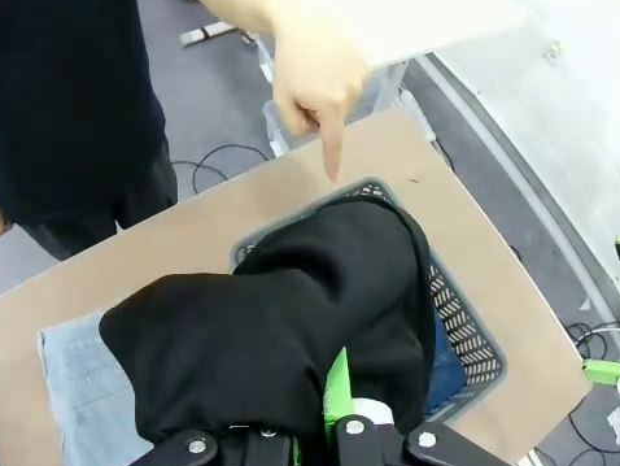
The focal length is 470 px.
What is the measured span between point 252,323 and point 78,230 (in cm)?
76.0

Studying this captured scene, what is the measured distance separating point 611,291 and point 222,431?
200.3 centimetres

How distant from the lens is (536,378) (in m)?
0.640

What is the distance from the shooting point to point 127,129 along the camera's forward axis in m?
0.627

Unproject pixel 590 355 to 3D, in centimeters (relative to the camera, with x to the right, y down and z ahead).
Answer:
(110.7, 48.2, 157.5)

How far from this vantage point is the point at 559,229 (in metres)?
1.798

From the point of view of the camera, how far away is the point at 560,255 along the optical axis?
176.5cm

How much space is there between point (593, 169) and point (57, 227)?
1.746 metres

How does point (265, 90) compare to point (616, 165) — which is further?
point (265, 90)

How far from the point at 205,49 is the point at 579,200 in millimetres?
1739

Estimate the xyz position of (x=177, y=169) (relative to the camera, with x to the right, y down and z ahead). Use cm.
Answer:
(-50.2, -24.0, 171.3)

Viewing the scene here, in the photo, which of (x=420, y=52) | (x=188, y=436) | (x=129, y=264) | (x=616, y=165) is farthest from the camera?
(x=616, y=165)

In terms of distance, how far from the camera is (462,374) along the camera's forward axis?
581 mm

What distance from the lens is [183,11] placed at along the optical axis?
209.3cm

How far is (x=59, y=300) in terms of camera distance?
0.604 m

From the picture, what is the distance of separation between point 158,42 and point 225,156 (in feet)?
2.427

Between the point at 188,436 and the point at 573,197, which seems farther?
the point at 573,197

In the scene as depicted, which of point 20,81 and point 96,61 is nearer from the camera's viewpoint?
point 20,81

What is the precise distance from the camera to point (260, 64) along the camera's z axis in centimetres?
197.5

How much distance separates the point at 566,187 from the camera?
1.731m

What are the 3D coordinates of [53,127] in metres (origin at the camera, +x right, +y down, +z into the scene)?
(-0.326, -0.133, 0.526)

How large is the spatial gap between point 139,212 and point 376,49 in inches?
21.97

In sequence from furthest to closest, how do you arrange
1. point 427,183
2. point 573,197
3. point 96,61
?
point 573,197 → point 427,183 → point 96,61
